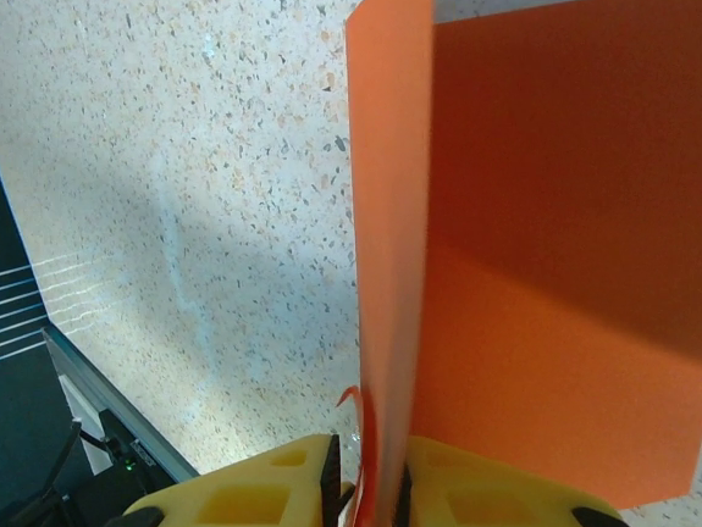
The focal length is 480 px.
- What is the distance between the camera and pixel <5, 288>?
- I'd estimate 60.7 cm.
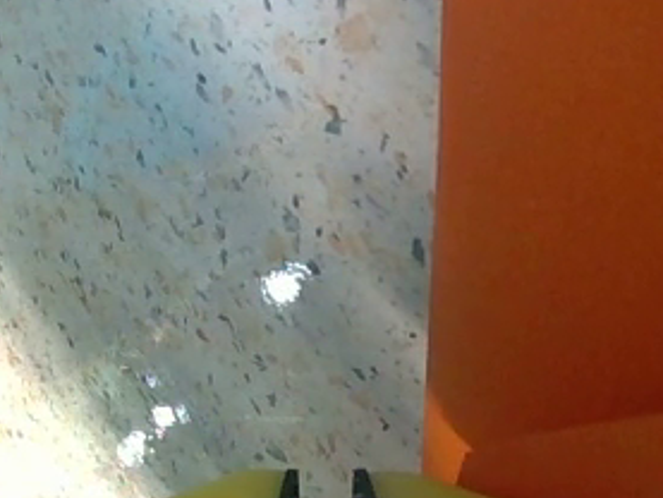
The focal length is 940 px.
- What is the distance between the camera and pixel <434, 75>?
- I'd estimate 9.1 cm.
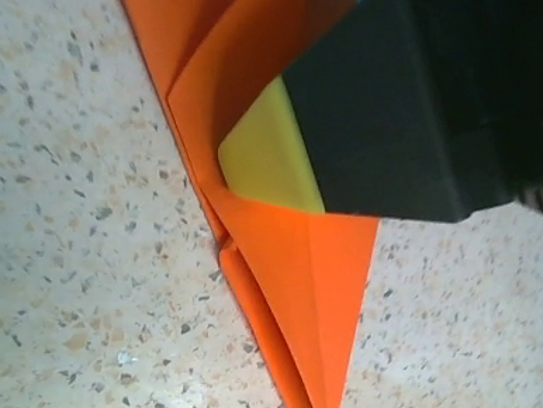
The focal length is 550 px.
- What is the distance between the camera and pixel <490, 78>?
- I'd estimate 12.9 cm.
